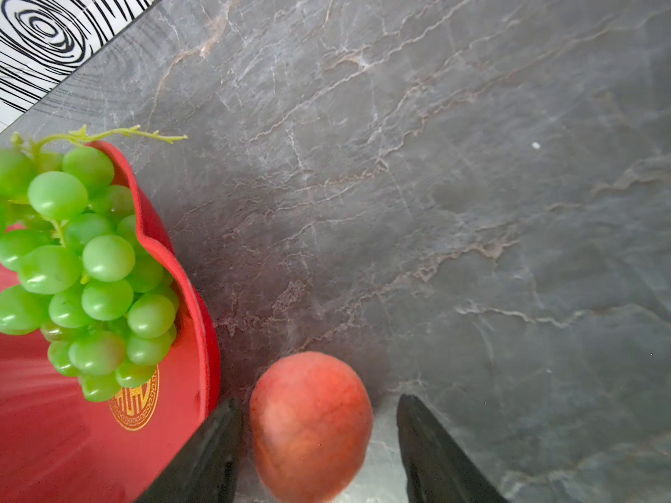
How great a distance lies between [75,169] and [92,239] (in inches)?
1.18

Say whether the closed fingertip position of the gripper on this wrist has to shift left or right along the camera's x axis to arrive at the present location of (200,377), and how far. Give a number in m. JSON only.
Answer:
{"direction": "left", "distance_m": 0.037}

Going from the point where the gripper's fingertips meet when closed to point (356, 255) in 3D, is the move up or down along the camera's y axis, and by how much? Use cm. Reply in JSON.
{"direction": "up", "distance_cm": 4.9}

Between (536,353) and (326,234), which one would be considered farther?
(326,234)

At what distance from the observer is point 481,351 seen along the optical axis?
10.1cm

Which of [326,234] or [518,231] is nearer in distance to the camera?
[518,231]

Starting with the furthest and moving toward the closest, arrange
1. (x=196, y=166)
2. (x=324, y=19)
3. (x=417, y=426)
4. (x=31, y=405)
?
(x=31, y=405), (x=196, y=166), (x=324, y=19), (x=417, y=426)

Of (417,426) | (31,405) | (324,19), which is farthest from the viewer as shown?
(31,405)

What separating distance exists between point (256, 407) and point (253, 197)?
0.096 m

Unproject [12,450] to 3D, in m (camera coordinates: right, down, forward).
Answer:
(-0.224, 0.129, 0.182)

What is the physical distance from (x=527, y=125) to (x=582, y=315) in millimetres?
60

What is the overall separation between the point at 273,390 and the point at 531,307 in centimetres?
8.8

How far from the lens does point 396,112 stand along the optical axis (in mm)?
121

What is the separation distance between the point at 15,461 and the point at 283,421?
0.240m

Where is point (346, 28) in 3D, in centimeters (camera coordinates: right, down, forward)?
(0.5, -9.9, 13.5)

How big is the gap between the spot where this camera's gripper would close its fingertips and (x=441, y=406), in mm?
44

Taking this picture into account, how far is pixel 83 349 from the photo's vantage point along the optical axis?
0.390 feet

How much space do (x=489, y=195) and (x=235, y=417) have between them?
0.365 ft

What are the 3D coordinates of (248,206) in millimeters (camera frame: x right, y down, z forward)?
(-47, -23, 150)

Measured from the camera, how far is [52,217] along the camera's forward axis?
10.7 centimetres

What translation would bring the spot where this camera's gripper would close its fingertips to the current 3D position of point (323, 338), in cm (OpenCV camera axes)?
(0.0, -1.4, 3.0)

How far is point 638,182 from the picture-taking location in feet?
0.293

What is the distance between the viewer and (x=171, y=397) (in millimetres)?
159

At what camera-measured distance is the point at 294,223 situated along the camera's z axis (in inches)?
5.42

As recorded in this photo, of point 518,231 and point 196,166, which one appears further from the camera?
point 196,166

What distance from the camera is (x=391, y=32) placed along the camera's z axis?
0.126 meters

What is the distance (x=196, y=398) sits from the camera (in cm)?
15.0
